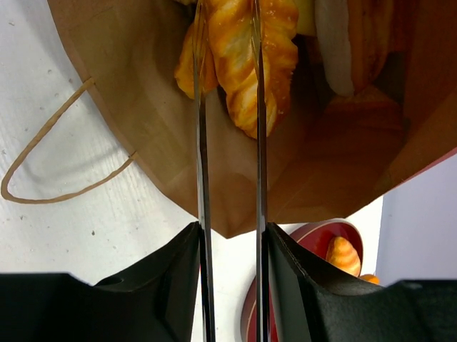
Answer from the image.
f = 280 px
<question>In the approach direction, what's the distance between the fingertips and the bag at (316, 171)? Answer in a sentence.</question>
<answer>The along-axis distance from the fingertips to the bag at (316, 171) works out to 9.5 centimetres.</answer>
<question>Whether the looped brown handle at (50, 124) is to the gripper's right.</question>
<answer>no</answer>
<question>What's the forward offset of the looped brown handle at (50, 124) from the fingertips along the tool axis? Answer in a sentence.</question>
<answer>The fingertips would come level with the looped brown handle at (50, 124) after a forward move of 9.6 centimetres.</answer>
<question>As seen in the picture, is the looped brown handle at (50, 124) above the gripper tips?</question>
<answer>Yes.</answer>
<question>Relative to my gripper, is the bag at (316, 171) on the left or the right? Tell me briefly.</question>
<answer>The bag at (316, 171) is positioned to the gripper's right.</answer>
